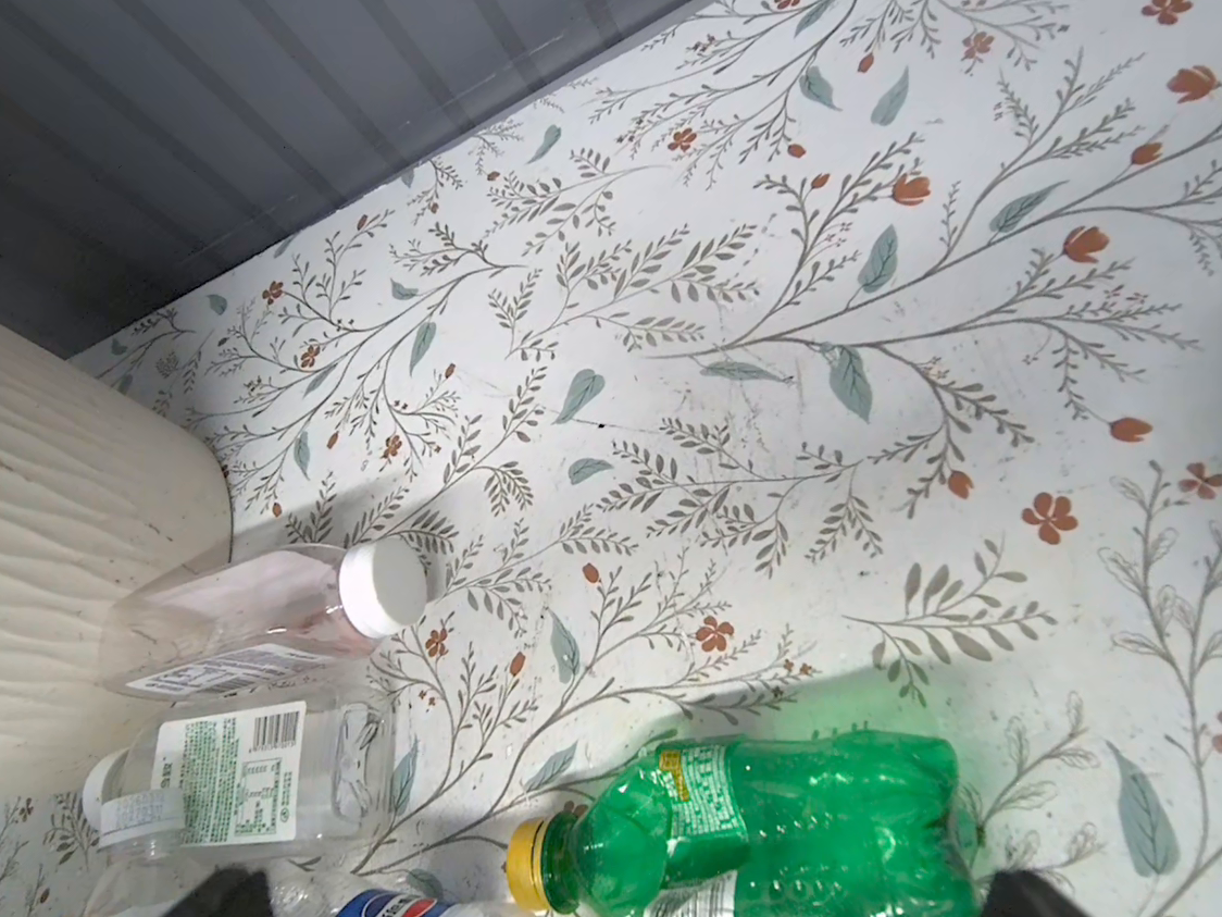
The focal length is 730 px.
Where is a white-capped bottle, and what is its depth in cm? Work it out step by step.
Pixel: (307, 605)
Opposite edges: (99, 662), (425, 576)
Apparent size = √((425 - 99)² + (662 - 576)²) = 337 px
Real size ≈ 16.3 cm
Distance = focal length · real size / apparent size = 730 · 16.3 / 337 = 35.3 cm
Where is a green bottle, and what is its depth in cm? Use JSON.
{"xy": [763, 858], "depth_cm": 22.1}
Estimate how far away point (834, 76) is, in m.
0.363
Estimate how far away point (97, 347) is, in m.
0.583
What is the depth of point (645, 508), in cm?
32.8
